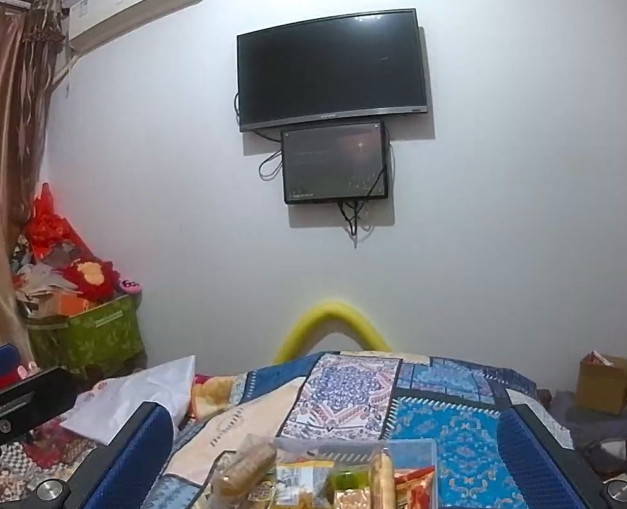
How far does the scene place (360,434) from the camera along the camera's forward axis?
0.561 metres

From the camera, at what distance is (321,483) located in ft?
1.164

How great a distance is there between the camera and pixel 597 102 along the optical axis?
115.5cm

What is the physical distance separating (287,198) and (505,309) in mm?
952

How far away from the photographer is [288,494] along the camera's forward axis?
0.343m

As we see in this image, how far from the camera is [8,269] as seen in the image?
147.6cm

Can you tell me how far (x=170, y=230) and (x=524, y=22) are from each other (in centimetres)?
178.0

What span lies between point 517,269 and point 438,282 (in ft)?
1.047

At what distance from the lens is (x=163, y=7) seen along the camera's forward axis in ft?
5.091

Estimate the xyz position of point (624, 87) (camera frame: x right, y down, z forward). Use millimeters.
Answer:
(1240, -740, 1103)

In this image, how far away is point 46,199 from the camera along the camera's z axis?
1.878 m

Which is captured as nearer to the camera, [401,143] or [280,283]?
[401,143]

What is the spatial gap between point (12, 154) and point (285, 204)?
1.544 metres

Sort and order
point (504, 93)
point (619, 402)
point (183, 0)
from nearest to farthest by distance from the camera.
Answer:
point (619, 402), point (504, 93), point (183, 0)

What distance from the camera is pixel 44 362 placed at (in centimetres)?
148.1

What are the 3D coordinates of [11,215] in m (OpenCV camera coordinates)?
(-1.637, -0.267, 1.634)

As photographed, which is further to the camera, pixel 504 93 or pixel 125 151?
pixel 125 151

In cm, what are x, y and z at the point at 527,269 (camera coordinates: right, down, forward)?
(82.1, 4.1, 134.0)

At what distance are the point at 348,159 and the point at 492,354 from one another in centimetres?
95.2

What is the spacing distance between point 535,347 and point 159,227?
1748 millimetres

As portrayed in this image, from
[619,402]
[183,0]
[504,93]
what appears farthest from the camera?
[183,0]

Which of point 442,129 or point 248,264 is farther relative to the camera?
point 248,264

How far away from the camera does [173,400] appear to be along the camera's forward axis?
96.3cm
